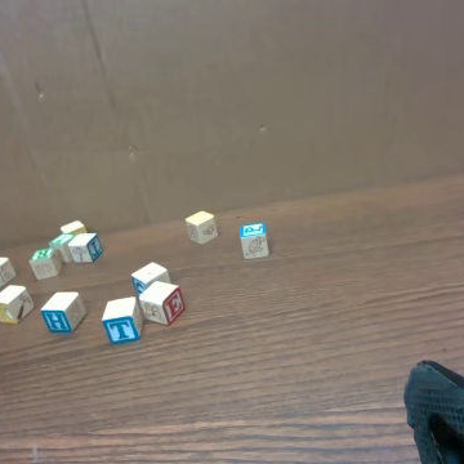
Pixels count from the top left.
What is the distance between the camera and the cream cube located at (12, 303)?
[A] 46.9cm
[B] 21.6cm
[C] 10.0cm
A
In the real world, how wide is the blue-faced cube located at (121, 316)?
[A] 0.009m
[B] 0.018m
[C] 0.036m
C
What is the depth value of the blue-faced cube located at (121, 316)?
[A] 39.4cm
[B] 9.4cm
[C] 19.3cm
A
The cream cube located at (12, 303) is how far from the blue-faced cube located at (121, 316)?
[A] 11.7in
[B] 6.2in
B
